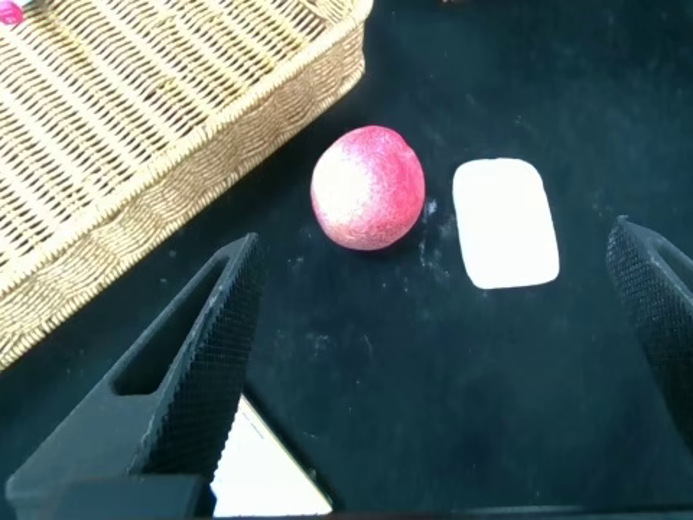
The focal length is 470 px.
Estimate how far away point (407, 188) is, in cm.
26.2
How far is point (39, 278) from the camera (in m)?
0.228
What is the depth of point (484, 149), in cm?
33.7
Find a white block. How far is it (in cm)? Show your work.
Position in the image: (508, 240)
Opposite edges: (496, 159), (514, 286)
Size in the image = √((514 - 496)² + (286 - 159)²) = 128 px
Physical size ≈ 9.0 cm
Depth = focal length · physical size / size in the image = 470 · 9.0 / 128 = 33.0 cm
